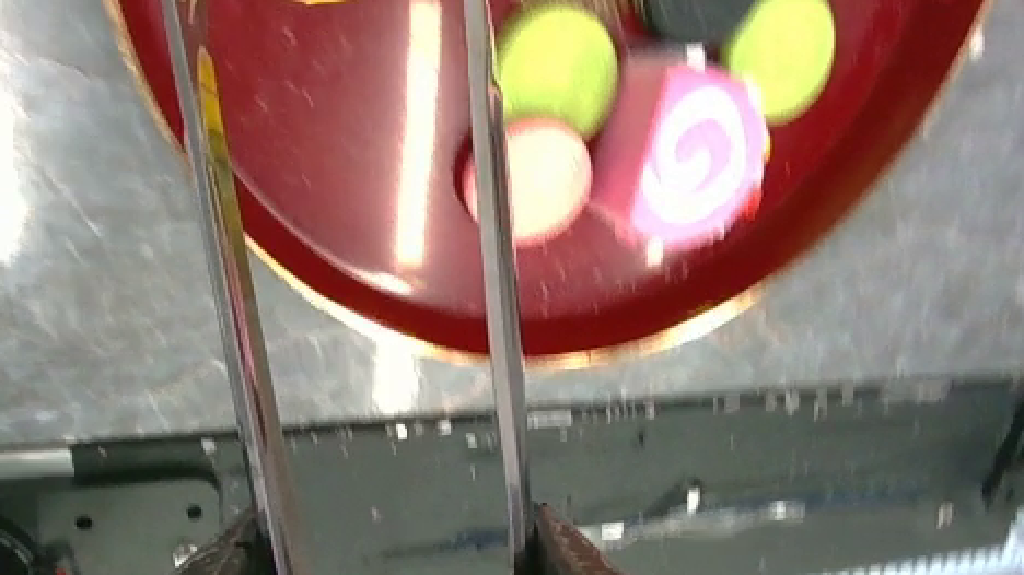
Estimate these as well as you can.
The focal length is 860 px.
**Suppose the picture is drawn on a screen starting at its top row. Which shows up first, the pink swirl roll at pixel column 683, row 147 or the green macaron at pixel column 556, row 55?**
the green macaron

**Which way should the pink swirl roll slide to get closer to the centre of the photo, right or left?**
left

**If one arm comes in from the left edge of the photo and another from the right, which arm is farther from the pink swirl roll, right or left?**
left

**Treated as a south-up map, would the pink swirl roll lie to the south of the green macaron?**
no

